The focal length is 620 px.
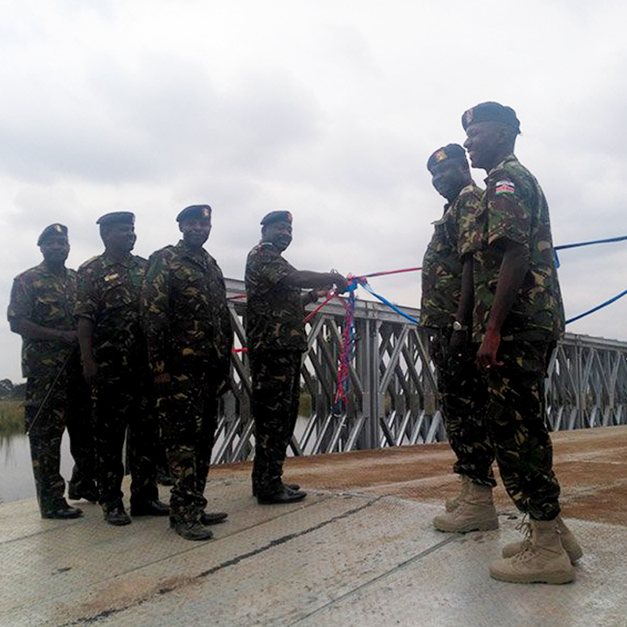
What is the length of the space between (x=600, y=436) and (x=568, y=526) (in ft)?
21.5

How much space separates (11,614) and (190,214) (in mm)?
2019

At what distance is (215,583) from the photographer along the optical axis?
2312 millimetres

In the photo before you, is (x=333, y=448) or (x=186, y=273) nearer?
(x=186, y=273)

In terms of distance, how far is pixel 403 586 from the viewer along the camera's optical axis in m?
2.15

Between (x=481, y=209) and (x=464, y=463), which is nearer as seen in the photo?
(x=481, y=209)

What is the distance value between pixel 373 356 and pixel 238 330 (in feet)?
6.71

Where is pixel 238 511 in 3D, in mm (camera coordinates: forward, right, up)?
(3408, -412, -1090)

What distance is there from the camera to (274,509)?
3379 mm

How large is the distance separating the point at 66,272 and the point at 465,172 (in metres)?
2.55

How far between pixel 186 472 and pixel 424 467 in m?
2.49

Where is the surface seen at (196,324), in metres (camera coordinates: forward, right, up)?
(3.19, -0.60, -0.05)

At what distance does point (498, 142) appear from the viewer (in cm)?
245

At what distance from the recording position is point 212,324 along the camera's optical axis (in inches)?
128

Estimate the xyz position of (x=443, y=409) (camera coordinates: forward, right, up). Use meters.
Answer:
(2.92, 0.62, -0.45)

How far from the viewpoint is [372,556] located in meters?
2.48

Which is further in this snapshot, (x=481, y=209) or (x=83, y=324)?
(x=83, y=324)

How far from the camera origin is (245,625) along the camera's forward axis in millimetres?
1931

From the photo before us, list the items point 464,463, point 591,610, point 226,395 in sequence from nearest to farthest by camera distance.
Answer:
point 591,610 → point 464,463 → point 226,395

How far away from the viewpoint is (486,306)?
234cm

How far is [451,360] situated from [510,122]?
105cm

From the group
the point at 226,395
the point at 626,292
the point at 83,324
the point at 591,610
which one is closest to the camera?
the point at 591,610

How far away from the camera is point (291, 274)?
3496 millimetres
